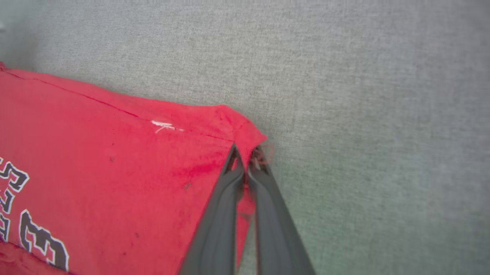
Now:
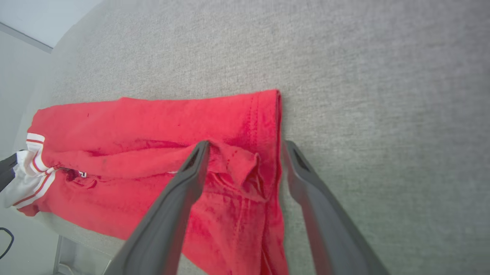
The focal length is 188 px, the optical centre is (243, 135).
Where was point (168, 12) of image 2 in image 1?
[116, 72]
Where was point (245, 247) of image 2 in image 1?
out of view
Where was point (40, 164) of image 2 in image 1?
out of view
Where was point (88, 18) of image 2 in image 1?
out of view
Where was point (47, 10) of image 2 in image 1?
out of view
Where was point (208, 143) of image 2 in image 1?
moved
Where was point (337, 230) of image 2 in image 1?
on the gripper
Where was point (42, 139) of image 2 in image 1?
out of view
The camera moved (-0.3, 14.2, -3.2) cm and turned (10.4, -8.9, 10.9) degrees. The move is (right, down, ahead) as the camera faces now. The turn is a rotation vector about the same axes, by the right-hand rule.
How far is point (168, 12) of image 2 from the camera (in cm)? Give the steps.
In image 1: (116, 72)
Lens distortion: small
Without the rotation = (116, 72) rotated by (-10.4, 8.9, -10.9) degrees = (152, 131)
Disparity in y = 131 − 12 = 119 px
Pixels from centre = 131 − 135 = -4 px
Depth = (focal length × move down − pixels from centre × move ahead) ÷ disparity = (188 × 14.2 − (-4) × (-3.2)) ÷ 119 = (2669.6 − 12.8) ÷ 119 = 2656.8 ÷ 119 = 22.3 cm
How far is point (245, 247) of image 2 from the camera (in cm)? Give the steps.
In image 1: out of view, so can't triangulate
Depth ≈ 11.3 cm
